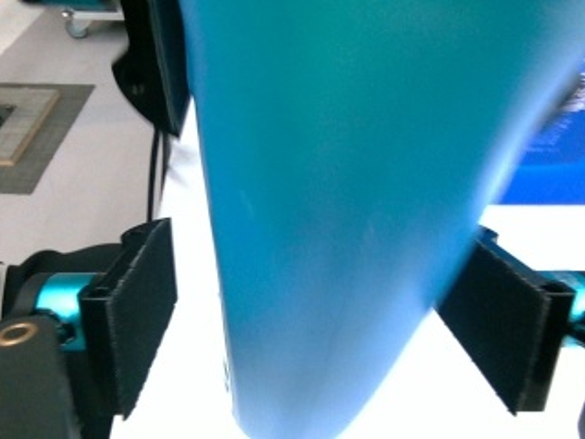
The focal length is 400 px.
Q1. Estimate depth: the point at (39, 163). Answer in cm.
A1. Approx. 124.4cm

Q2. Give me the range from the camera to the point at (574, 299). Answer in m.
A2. Approx. 0.067m

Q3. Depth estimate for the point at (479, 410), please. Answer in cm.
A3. Approx. 22.2cm

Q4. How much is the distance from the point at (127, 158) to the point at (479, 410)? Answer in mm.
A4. Approx. 1280mm

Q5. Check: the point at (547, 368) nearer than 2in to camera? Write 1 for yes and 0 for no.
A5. 0

